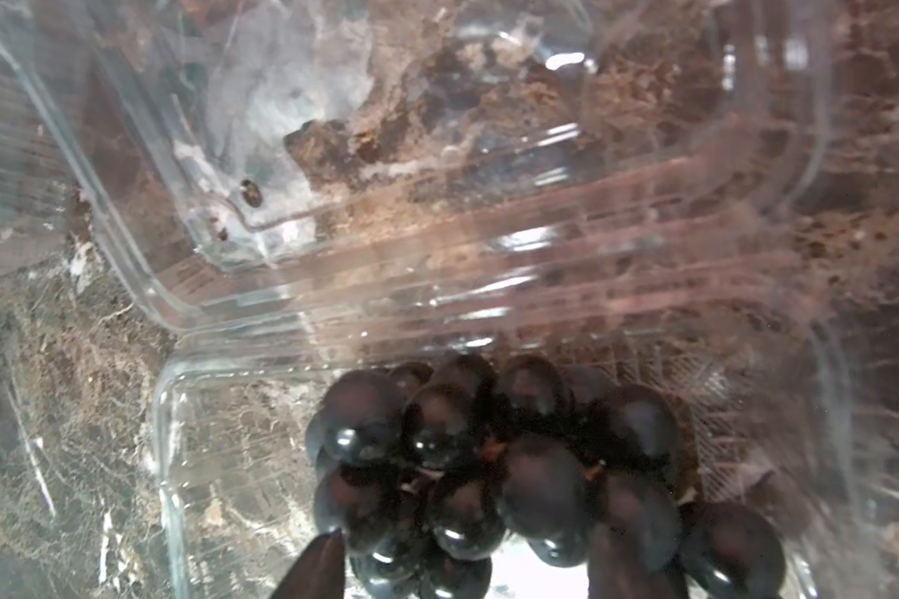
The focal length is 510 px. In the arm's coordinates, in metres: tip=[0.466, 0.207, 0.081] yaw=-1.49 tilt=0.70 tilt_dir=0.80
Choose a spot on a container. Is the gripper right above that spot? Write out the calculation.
Container: at (182, 508)
Where the gripper would land: (491, 531)
Offset right in the picture ≈ -0.188 m
Offset up in the picture ≈ -0.050 m (measured parallel to the ground, though from here the point appears above the landing spot)
Picture right, in the arm's axes = (cos(yaw), sin(yaw)) = (cos(-1.49), sin(-1.49)) = (0.081, -0.997)
Picture up, in the arm's axes = (-sin(yaw), cos(yaw)) = (0.997, 0.081)
Move = offset right * picture right + offset up * picture up = -0.188 * (0.081, -0.997) + (-0.050) * (0.997, 0.081) = (-0.065, 0.183) m
Goal = tip + move = (0.466, 0.207) + (-0.065, 0.183) = (0.401, 0.390) m
Length of the move = sqrt((-0.065)^2 + 0.183^2) = 0.194 m
Lined up (within 0.02 m)? 0.194 >= 0.02, so no
